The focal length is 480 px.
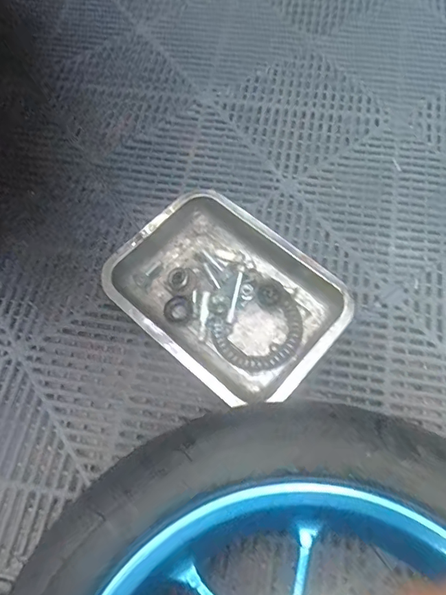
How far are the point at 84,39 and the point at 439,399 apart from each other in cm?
75.1

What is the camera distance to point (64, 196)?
0.648 metres

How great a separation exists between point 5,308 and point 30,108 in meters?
0.300

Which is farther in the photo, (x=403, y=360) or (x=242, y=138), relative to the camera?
(x=242, y=138)

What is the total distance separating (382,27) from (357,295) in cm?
47.2

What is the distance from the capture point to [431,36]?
2.400 ft

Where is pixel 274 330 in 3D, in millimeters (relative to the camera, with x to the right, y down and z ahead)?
(59, 37, 550)

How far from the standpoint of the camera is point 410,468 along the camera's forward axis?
38.0 cm

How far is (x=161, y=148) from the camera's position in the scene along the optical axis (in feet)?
2.200

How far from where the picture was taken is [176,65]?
737mm

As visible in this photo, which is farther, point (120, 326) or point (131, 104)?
point (131, 104)

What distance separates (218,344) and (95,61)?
1.690 ft

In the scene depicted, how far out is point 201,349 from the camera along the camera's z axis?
1.778 ft

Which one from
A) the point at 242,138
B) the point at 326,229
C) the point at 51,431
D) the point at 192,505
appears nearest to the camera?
the point at 192,505

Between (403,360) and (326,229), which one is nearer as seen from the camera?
(403,360)

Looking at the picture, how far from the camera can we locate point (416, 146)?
0.653 m

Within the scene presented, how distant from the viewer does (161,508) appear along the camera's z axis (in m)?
0.378

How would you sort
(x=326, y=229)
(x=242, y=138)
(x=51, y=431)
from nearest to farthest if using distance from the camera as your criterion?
(x=51, y=431)
(x=326, y=229)
(x=242, y=138)

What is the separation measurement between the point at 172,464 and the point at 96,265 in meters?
0.303

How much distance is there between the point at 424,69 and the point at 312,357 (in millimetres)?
497

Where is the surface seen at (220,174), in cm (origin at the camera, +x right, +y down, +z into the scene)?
(-0.3, -16.9, 65.3)

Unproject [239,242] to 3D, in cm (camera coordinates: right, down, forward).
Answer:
(2.1, -7.1, 61.4)

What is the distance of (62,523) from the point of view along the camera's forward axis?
0.386 meters
